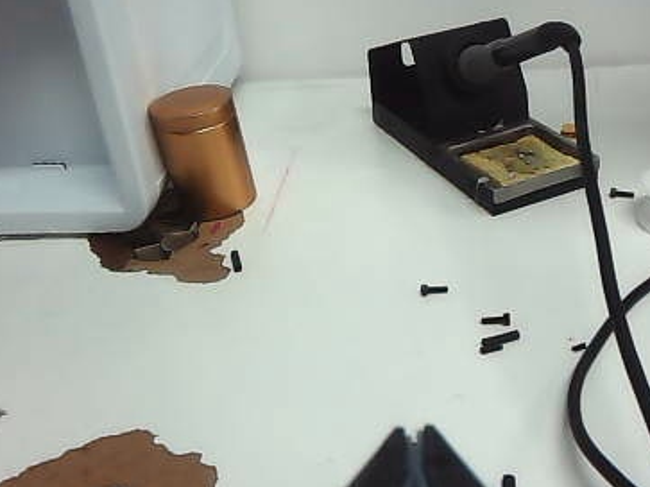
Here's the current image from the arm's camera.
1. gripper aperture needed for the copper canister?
~4.5 centimetres.
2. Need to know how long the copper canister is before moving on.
~7.7 centimetres.
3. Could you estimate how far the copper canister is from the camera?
~45.3 centimetres.
